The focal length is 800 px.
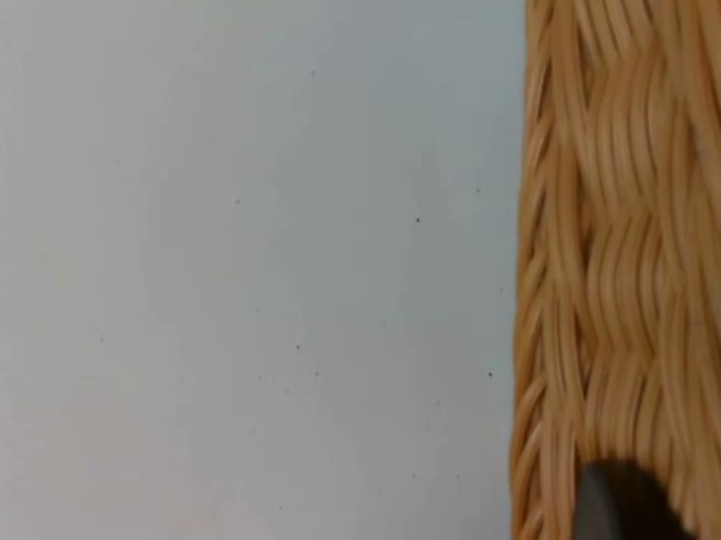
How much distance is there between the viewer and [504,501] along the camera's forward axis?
10.21 inches

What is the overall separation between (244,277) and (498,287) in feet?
0.29

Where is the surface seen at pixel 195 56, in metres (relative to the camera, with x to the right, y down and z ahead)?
(-0.048, -0.063, 0.239)

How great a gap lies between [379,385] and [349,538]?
0.05 metres

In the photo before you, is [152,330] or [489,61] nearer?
[152,330]

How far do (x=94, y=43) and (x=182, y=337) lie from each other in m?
0.09

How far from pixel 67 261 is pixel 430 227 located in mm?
113

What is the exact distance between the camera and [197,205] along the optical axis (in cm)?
23.1

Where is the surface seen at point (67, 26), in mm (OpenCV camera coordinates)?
(-80, -67, 224)

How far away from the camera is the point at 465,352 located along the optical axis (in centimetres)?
26.2

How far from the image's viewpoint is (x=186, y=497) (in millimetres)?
216

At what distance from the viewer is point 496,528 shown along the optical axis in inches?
10.09

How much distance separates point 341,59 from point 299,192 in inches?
1.90

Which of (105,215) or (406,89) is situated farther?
(406,89)

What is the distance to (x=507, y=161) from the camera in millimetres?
284

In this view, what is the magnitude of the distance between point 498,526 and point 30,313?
155mm

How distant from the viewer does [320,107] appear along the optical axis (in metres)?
0.25

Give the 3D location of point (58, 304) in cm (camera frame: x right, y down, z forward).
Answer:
(-7.8, 0.9, 21.0)

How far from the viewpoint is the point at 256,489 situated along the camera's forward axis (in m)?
0.23

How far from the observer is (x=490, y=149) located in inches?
11.08
